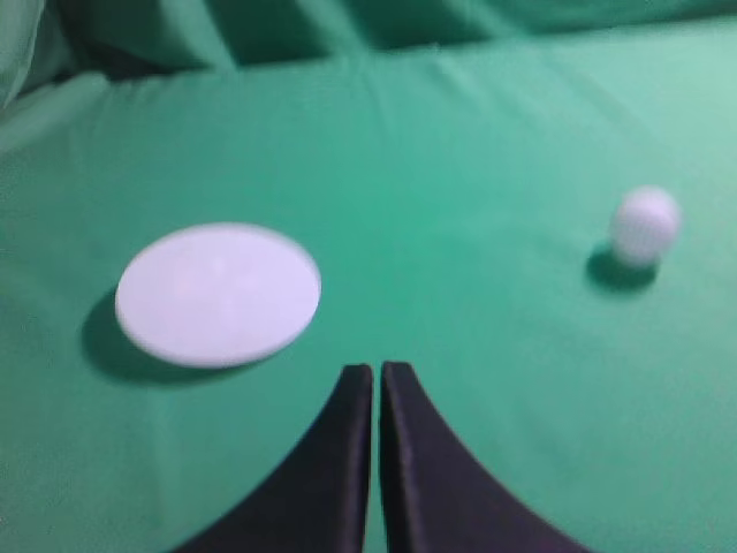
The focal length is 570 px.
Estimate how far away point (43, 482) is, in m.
0.255
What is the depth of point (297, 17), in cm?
67.2
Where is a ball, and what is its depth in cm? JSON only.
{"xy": [646, 224], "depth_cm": 35.5}
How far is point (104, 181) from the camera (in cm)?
47.2
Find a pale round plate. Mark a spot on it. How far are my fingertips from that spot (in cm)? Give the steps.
Where the fingertips would meet: pixel (379, 406), depth ≈ 12.0 cm
Pale round plate: pixel (219, 294), depth ≈ 34.3 cm
Ahead = object depth - fingertip depth = 34.3 - 12.0 = 22.3 cm
Right of the fingertips ≈ -9.3 cm
Down from the fingertips ≈ -0.9 cm
Straight-line distance = sqrt(ahead^2 + right^2 + down^2) = sqrt(22.3^2 + (-9.3)^2 + (-0.9)^2) = 24.2 cm
